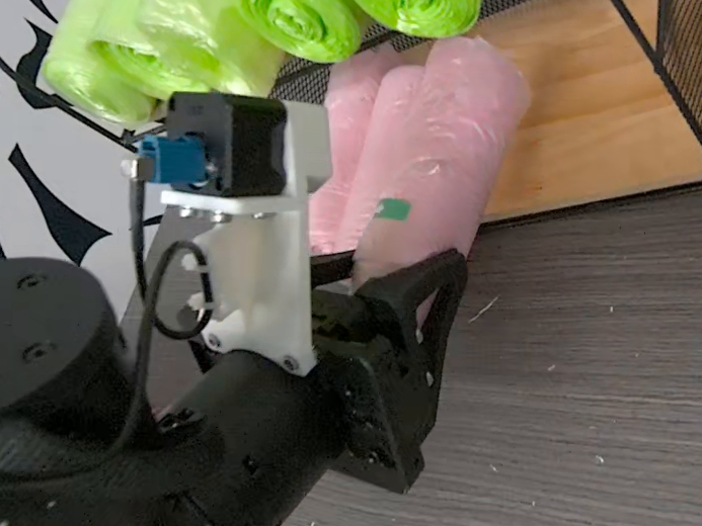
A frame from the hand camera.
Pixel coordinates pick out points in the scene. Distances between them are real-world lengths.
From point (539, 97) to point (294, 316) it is 22.7cm.
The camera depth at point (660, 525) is 27.2cm.
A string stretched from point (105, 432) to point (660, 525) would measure 21.7cm.
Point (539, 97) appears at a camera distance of 39.9cm.
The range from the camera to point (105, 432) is 18.8cm.
